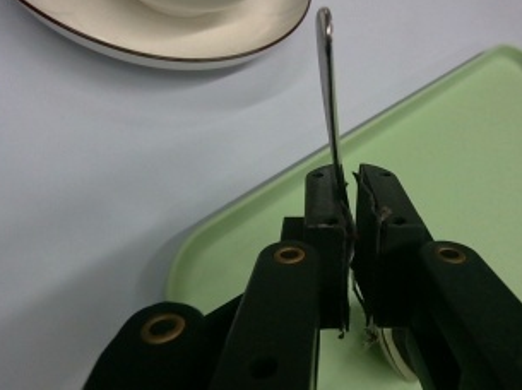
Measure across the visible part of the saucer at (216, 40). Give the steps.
Actual size ≈ 12.7 cm
Edges: (47, 24), (298, 24)
Size in pixels = 298 − 47 = 251 px
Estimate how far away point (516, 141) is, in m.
0.303
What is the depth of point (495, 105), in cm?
31.4
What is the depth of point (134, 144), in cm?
18.7
